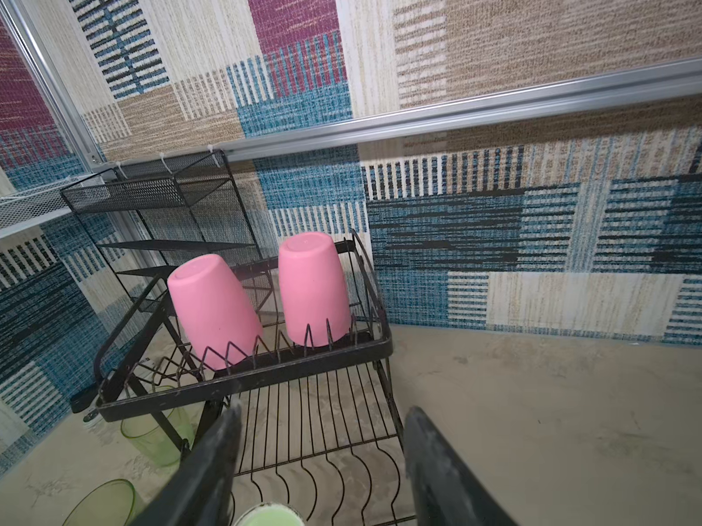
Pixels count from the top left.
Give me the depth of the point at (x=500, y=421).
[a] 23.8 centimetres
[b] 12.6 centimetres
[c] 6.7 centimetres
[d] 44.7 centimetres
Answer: d
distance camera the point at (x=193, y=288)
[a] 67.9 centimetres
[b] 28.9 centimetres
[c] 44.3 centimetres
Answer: b
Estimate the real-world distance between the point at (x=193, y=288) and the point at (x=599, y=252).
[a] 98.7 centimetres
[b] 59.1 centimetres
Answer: b
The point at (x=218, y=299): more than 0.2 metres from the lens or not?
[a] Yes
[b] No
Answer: a
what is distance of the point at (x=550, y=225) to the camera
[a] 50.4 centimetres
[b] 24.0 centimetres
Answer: a
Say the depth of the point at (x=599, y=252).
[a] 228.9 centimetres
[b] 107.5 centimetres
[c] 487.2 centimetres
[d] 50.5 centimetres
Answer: d
